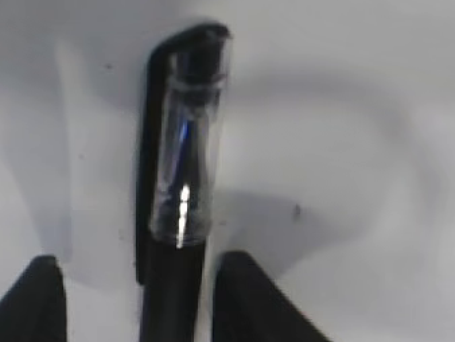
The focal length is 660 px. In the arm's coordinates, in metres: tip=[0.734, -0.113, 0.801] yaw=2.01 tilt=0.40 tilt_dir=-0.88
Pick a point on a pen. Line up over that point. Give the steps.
Pen: at (181, 187)
Spot straight below the gripper: (136, 272)
Error right in the picture ≈ 0.009 m
Error up in the picture ≈ 0.023 m
Picture right, in the arm's axes = (cos(yaw), sin(yaw)) = (cos(2.01), sin(2.01)) = (-0.425, 0.905)
Picture up, in the arm's axes = (-sin(yaw), cos(yaw)) = (-0.905, -0.425)
Move = error right × picture right + error up × picture up = 0.009 × (-0.425, 0.905) + 0.023 × (-0.905, -0.425) = (-0.025, -0.002) m
Target = tip + move = (0.734, -0.113) + (-0.025, -0.002) = (0.709, -0.115) m
Length of the move = √((-0.025)² + (-0.002)²) = 0.025 m
Lined up already (within 0.02 m)? 0.025 ≥ 0.02, so no
